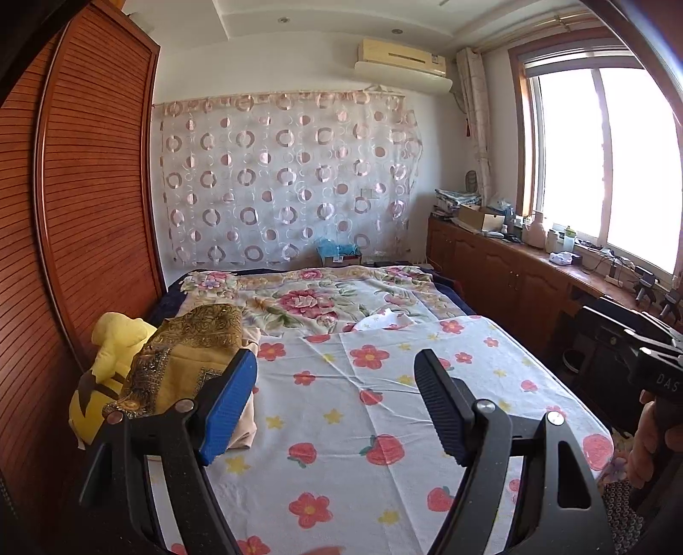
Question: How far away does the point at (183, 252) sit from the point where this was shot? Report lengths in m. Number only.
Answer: 1.91

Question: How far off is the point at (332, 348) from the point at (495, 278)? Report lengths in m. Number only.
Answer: 1.44

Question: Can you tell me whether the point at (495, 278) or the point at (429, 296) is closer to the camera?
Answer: point at (429, 296)

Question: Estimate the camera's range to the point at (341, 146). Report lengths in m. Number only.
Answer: 1.83

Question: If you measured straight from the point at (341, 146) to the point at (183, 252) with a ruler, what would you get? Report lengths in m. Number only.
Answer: 1.51

